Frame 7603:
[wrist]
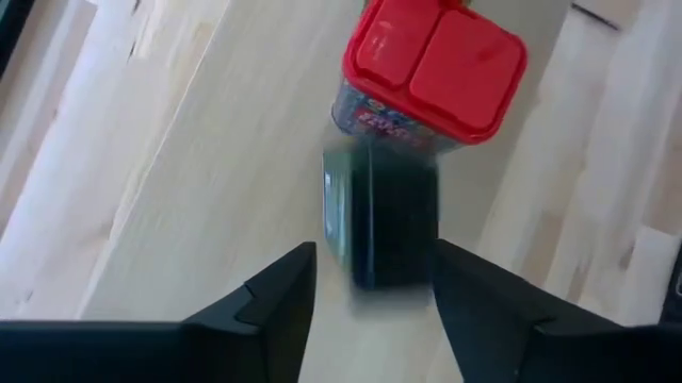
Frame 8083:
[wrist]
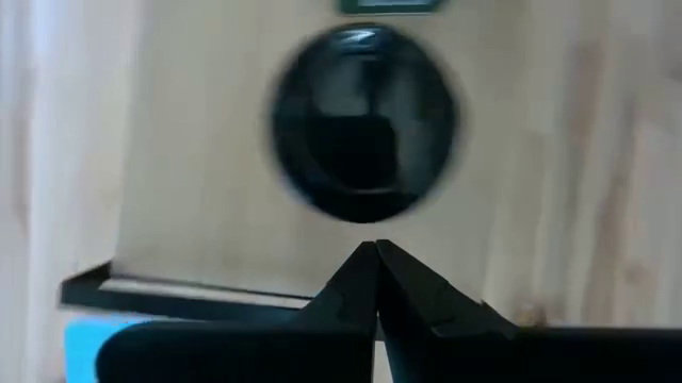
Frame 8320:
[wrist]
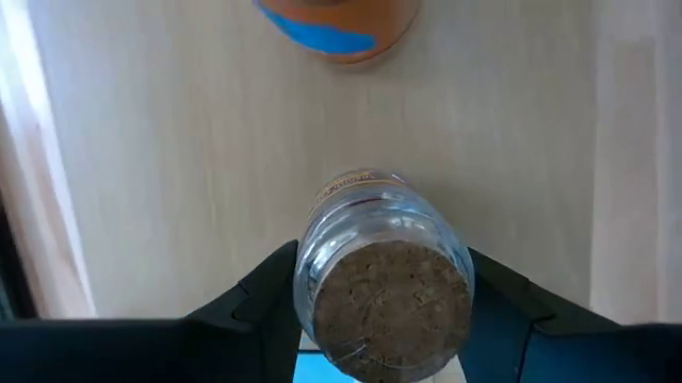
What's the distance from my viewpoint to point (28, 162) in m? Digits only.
0.299
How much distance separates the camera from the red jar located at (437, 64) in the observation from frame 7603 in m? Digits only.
0.129
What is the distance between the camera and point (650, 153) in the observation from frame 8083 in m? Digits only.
0.341
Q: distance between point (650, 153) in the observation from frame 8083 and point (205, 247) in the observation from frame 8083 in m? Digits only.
0.418
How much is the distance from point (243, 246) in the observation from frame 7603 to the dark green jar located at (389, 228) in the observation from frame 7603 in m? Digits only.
0.110
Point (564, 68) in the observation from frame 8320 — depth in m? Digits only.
0.109
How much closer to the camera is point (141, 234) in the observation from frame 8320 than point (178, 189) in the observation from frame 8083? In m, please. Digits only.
0.038
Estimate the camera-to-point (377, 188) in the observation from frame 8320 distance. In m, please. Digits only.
0.093
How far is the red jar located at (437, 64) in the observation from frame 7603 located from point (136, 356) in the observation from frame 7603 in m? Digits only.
0.128
